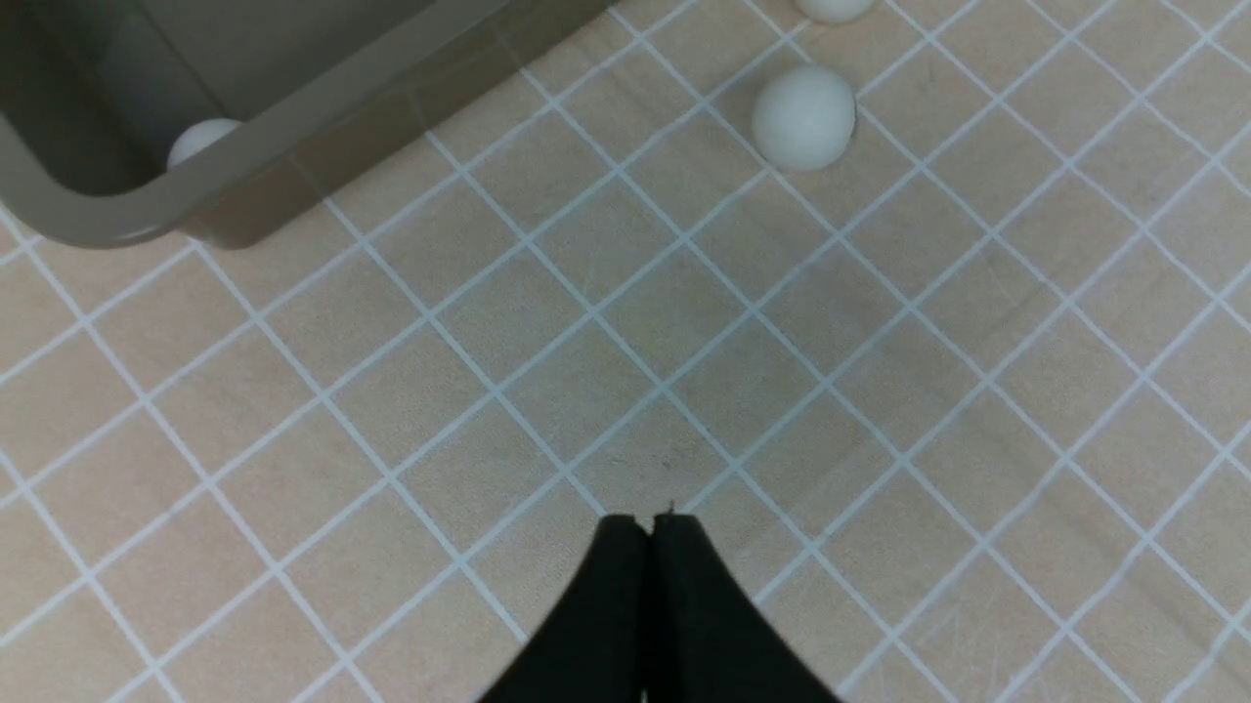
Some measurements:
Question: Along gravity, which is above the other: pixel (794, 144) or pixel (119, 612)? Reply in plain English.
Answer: It's pixel (794, 144).

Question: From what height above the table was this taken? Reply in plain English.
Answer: It's 31.6 cm up.

